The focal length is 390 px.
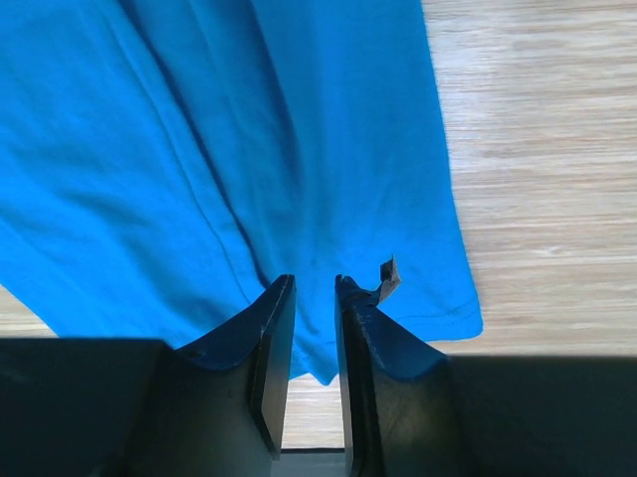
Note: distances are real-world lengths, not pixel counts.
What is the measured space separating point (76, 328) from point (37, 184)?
0.09 m

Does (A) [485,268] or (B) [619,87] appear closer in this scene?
(B) [619,87]

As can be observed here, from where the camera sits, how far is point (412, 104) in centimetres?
14.3

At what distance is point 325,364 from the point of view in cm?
22.0

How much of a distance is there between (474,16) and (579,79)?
0.155ft

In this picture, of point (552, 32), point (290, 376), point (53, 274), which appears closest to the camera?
point (552, 32)

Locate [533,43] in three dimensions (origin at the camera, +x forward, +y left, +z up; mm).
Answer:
(134, -74, 68)

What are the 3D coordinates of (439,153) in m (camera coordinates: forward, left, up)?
(0.154, -0.047, 0.034)

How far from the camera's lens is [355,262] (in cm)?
18.3

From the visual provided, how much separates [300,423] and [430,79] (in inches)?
8.96

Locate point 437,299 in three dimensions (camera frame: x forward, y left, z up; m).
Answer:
(0.193, -0.058, -0.031)

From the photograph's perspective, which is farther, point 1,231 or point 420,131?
point 1,231

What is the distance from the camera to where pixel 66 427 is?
0.098 feet

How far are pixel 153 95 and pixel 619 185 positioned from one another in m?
0.19

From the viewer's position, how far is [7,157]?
15.5 centimetres

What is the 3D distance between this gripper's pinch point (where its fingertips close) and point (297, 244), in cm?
3.3

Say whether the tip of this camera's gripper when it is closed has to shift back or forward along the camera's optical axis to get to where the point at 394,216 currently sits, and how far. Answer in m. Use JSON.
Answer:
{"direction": "forward", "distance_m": 0.020}

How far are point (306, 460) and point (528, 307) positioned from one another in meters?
0.19

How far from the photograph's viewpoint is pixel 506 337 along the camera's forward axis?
8.47 inches

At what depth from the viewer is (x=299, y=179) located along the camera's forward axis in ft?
0.53

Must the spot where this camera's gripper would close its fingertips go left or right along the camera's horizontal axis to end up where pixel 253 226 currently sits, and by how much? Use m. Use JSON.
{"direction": "left", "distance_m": 0.027}

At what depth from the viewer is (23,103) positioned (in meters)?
0.14

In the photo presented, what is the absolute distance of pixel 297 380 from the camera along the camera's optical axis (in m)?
0.24

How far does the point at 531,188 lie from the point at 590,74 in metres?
0.05

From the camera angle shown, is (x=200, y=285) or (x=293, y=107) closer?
(x=293, y=107)

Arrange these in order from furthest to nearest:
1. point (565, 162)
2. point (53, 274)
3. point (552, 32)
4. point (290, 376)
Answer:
point (290, 376) → point (53, 274) → point (565, 162) → point (552, 32)

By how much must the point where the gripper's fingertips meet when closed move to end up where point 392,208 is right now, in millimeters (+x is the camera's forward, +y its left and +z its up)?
(18, -34, 31)
